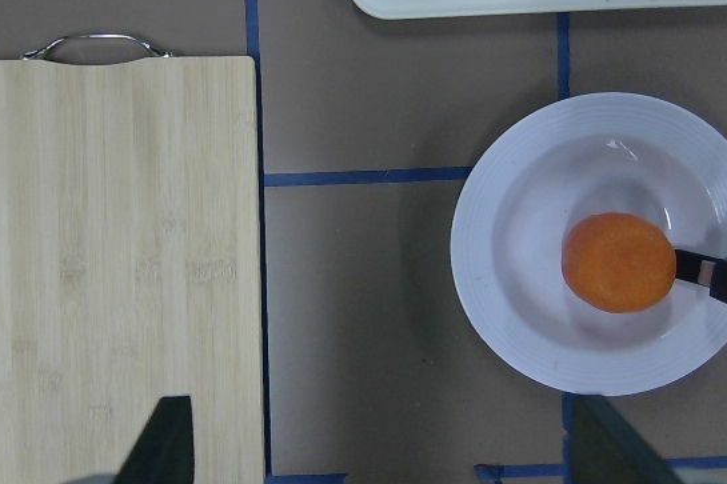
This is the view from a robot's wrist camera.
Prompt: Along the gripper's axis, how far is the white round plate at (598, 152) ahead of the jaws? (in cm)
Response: 31.8 centimetres

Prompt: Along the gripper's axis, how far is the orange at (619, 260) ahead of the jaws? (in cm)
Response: 25.6 centimetres

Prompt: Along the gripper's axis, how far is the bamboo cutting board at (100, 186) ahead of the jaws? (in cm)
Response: 31.5 centimetres

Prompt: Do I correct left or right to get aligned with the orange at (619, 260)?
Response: right

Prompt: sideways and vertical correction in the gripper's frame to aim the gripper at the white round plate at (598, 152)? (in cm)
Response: 19.0 centimetres to the right, 5.0 centimetres up

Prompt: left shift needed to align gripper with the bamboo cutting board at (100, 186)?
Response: yes

